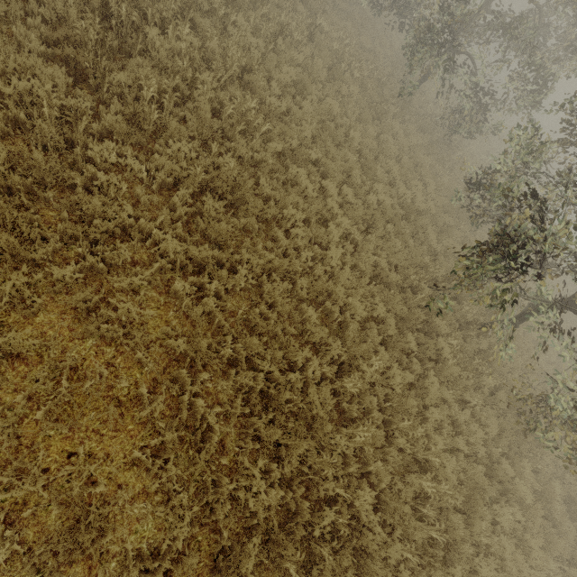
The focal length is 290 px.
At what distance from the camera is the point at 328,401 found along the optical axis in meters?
5.75

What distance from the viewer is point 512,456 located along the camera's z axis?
8.77 m

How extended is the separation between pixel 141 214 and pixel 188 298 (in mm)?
1986

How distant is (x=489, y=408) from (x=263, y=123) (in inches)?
416

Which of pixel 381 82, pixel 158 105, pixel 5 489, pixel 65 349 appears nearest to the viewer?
pixel 5 489

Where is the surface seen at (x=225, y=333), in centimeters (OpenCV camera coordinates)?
(-112, 80, 516)

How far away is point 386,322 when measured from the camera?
7.85 m

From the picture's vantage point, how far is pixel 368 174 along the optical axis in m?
10.3

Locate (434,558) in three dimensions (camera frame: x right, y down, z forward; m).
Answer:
(2.72, 5.04, 5.39)

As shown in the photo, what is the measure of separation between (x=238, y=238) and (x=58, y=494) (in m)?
4.70

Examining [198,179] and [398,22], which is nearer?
[198,179]

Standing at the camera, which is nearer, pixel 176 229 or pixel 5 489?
pixel 5 489

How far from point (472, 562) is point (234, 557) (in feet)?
19.4

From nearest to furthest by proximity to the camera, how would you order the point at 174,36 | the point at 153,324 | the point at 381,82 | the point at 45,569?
the point at 45,569, the point at 153,324, the point at 174,36, the point at 381,82

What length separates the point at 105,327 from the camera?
4273 mm

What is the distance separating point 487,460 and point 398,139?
1245 cm

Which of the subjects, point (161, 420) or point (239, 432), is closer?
point (161, 420)

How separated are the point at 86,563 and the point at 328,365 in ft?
15.6

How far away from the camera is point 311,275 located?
283 inches

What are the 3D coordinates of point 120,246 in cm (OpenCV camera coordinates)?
(-293, -73, 503)

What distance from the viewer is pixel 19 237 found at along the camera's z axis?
398cm

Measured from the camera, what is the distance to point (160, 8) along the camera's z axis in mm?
6789

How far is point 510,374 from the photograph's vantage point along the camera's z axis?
1054cm
